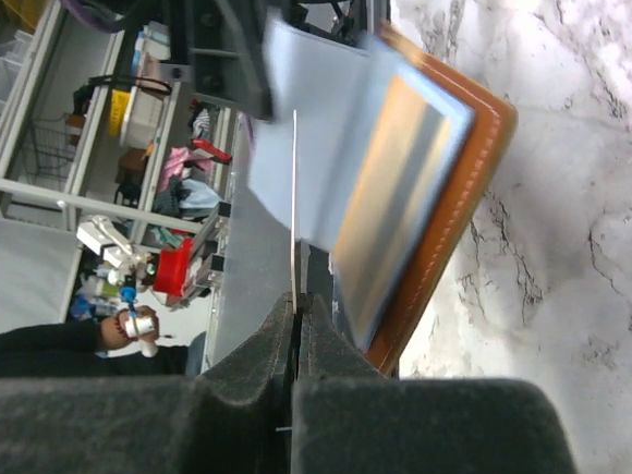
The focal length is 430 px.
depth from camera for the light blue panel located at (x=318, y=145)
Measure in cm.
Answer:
Around 18.0 centimetres.
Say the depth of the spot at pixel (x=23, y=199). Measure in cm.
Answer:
Around 215.0 centimetres.
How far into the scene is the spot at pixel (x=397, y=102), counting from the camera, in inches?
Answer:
Around 6.0 inches.
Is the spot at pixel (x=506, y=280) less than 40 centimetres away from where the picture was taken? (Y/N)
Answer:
Y.
